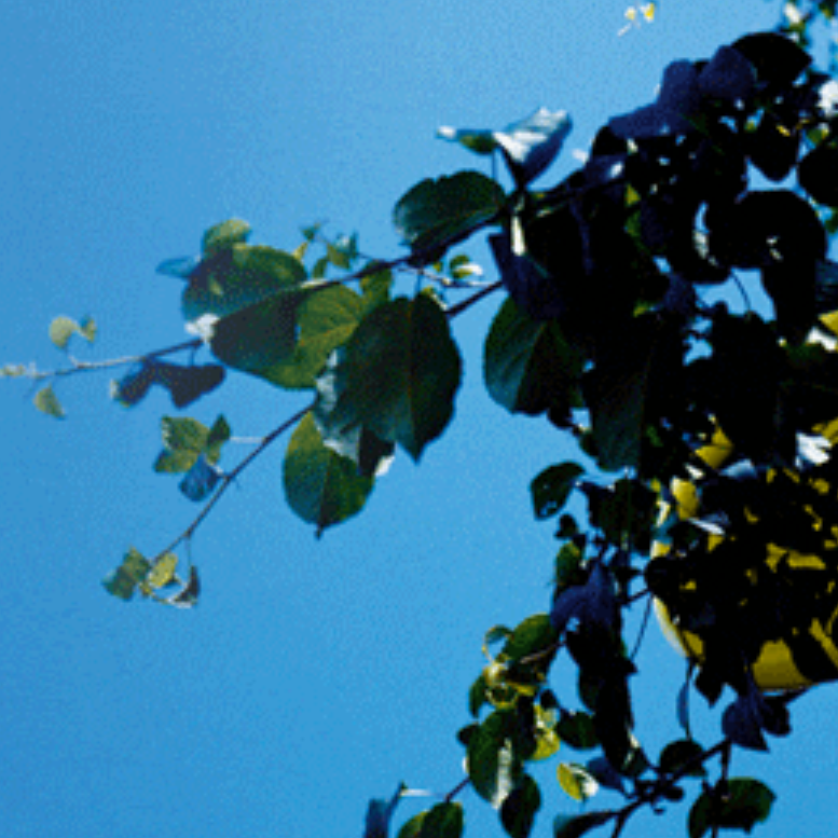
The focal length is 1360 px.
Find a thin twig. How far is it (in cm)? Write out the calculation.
Position in the image: (234, 474)
Edges: (160, 554), (305, 406)
Apparent size = √((305 - 160)² + (554 - 406)²) = 207 px
Actual size ≈ 11.8 cm
Depth = focal length × actual size / apparent size = 1360 × 11.8 / 207 = 77.5 cm
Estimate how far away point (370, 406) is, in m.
0.622
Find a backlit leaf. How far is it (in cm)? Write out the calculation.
Position in the image: (399, 373)
Edges: (396, 444), (409, 299)
Apparent size = √((409 - 396)² + (444 - 299)²) = 146 px
Actual size ≈ 6.7 cm
Depth = focal length × actual size / apparent size = 1360 × 6.7 / 146 = 62.4 cm
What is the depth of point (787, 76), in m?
0.610
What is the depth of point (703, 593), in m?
0.798
